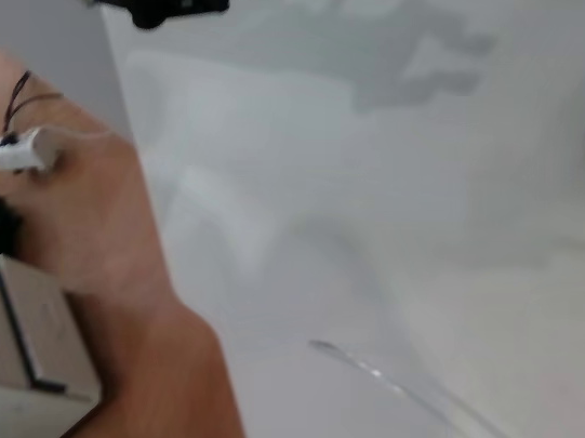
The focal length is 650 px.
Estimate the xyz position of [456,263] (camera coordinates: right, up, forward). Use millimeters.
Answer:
(98, -26, 388)

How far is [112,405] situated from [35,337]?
204 millimetres

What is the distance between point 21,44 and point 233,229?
0.420 meters

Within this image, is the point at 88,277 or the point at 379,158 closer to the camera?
the point at 379,158

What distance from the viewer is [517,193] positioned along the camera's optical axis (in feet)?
1.270

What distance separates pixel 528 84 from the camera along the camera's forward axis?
0.411 m

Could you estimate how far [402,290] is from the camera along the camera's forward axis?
0.398m

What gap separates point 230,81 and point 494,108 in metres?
0.221

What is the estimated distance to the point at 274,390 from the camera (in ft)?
1.343

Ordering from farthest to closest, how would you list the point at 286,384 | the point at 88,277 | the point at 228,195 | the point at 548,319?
the point at 88,277, the point at 228,195, the point at 286,384, the point at 548,319

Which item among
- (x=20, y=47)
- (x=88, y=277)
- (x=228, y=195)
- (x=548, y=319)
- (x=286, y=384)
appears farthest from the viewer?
(x=88, y=277)

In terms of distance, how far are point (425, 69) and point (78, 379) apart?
3.483 ft

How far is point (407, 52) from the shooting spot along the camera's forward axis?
0.467 meters

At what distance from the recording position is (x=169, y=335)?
52.61 inches

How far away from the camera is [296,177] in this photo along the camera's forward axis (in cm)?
46.9

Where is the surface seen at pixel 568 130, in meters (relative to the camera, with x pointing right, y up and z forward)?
(0.164, 0.053, 0.387)

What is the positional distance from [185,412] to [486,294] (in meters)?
0.981

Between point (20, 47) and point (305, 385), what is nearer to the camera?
point (305, 385)

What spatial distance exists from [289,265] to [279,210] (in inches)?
1.75

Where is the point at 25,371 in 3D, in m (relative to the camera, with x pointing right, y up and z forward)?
(-0.478, -0.273, 1.200)

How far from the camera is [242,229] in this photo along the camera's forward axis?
1.549 ft

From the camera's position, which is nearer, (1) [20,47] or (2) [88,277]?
(1) [20,47]

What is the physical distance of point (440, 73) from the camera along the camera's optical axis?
447mm
